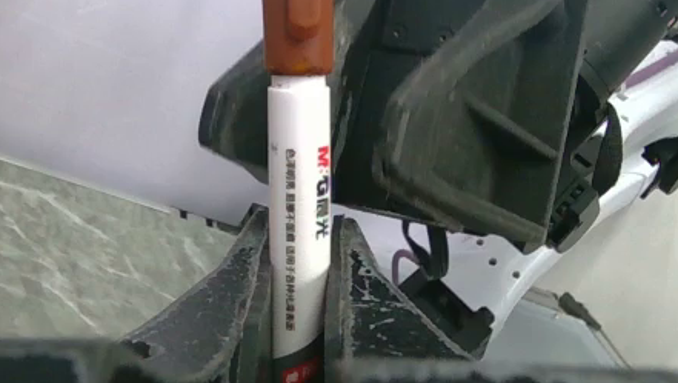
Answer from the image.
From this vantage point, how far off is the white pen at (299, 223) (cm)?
approx. 10.6 centimetres
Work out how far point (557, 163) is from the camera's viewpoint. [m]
approx. 0.174 metres
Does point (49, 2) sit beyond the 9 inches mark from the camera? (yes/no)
yes
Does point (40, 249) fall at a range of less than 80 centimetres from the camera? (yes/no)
yes
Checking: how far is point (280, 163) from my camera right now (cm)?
approx. 10.4 centimetres
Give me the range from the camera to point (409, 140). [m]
approx. 0.116 metres
